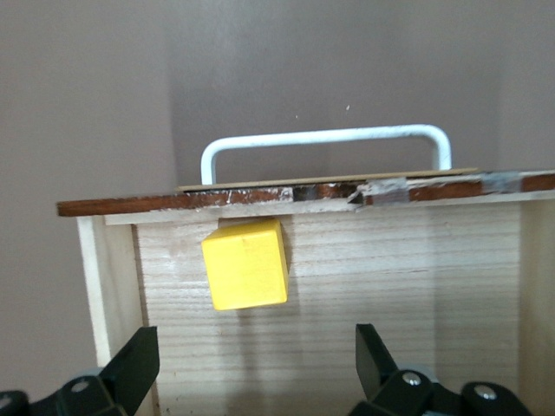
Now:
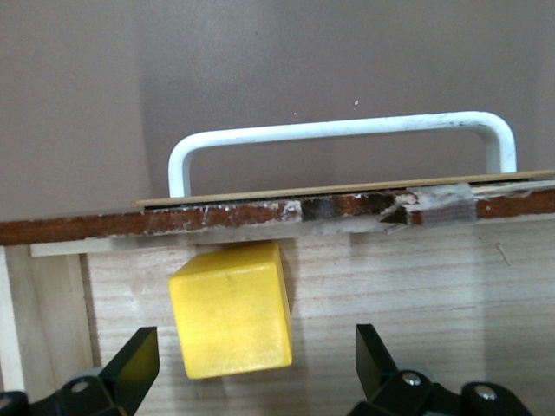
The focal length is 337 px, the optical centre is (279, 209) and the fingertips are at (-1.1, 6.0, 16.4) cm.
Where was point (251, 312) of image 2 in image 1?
[259, 265]
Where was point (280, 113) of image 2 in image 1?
[284, 115]
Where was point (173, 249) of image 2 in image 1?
[201, 223]
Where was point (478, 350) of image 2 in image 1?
[429, 303]
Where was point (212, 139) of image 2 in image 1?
[232, 144]
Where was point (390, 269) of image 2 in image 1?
[363, 241]
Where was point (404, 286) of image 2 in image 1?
[374, 254]
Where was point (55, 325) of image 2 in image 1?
[118, 275]
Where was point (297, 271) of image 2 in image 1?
[293, 241]
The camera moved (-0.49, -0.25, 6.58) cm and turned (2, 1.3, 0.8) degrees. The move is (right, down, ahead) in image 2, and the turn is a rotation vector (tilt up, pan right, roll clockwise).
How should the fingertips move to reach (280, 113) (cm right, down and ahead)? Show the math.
Same point in image 1: (284, 115)
Lens distortion: small
With the camera's turn undone = (284, 115) rotated by (-2, -1.3, -0.8) degrees = (275, 128)
Parallax in y = 128 − 113 = 15 px
Pixels from centre = 128 − 209 = -81 px
Depth = (focal length × move down − pixels from centre × move ahead) ÷ parallax = (337 × (-0.25) − (-81) × 6.58) ÷ 15 = (-84.25 − (-532.98)) ÷ 15 = 448.73 ÷ 15 = 29.9 cm
Right of the camera = (x − centre x) × depth ÷ focal length = (280 − 279) × 29.9 ÷ 337 = 0.1 cm
Down from the camera = (y − centre y) × depth ÷ focal length = (113 − 209) × 29.9 ÷ 337 = -8.5 cm
From the fingertips = (right, down, depth) − fingertips = (0.1, -8.5, 29.9) − (-1.1, 6.0, 16.4) = (1.2, -14.5, 13.5) cm
Between the fingers? no
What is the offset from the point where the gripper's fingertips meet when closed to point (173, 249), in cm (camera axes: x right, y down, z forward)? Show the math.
Same point in image 1: (201, 223)
Lens distortion: small
With the camera's turn undone = (201, 223) rotated by (-2, -1.3, -0.8) degrees = (193, 236)
Parallax in x = 193 − 173 = 20 px
Pixels from centre = 193 − 279 = -86 px
Depth = (focal length × move right − pixels from centre × move ahead) ÷ parallax = (337 × (-0.49) − (-86) × 6.58) ÷ 20 = (-165.13 − (-565.88)) ÷ 20 = 400.75 ÷ 20 = 20.0 cm
Right of the camera = (x − centre x) × depth ÷ focal length = (173 − 279) × 20.0 ÷ 337 = -6.3 cm
Down from the camera = (y − centre y) × depth ÷ focal length = (249 − 209) × 20.0 ÷ 337 = 2.4 cm
From the fingertips = (right, down, depth) − fingertips = (-6.3, 2.4, 20.0) − (-1.1, 6.0, 16.4) = (-5.2, -3.6, 3.6) cm
Between the fingers? no
